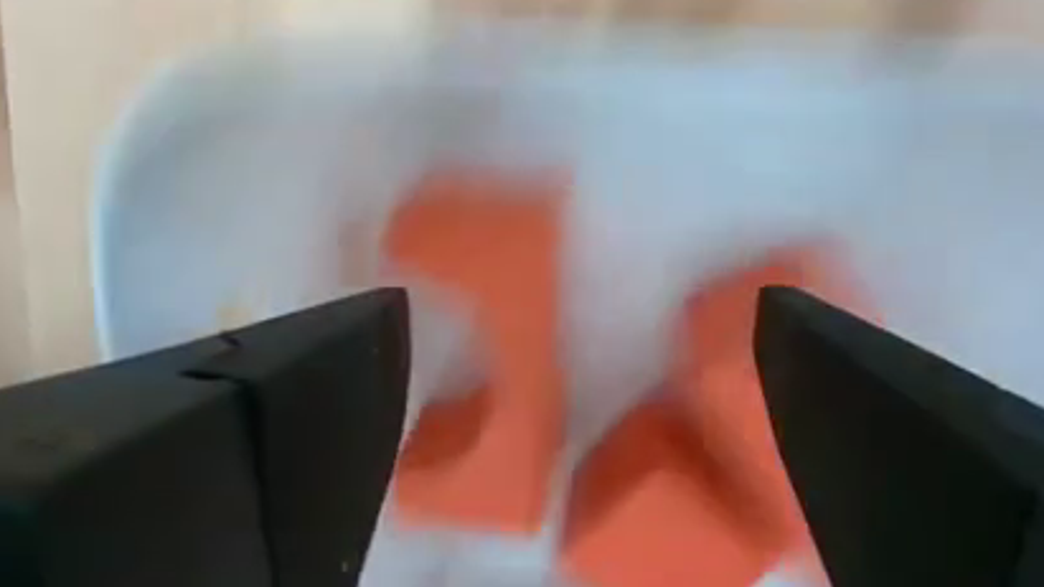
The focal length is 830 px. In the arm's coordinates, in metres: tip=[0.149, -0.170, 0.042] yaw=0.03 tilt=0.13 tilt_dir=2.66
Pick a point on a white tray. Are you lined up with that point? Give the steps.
White tray: pixel (194, 153)
Going straight down, the gripper lands at: (594, 197)
Error right in the image ~ -0.084 m
Error up in the image ~ 0.008 m
Image right, in the arm's axes = (cos(yaw), sin(yaw)) = (cos(0.03), sin(0.03)) = (1.000, 0.030)
Image up, in the arm's axes = (-sin(yaw), cos(yaw)) = (-0.030, 1.000)
Move = error right * image right + error up * image up = -0.084 * (1.000, 0.030) + 0.008 * (-0.030, 1.000) = (-0.084, 0.005) m
Goal = tip + move = (0.149, -0.170) + (-0.084, 0.005) = (0.065, -0.165) m
Distance to move = sqrt((-0.084)**2 + 0.005**2) = 0.084 m
Lined up (within 0.02 m)? 0.084 >= 0.02, so no
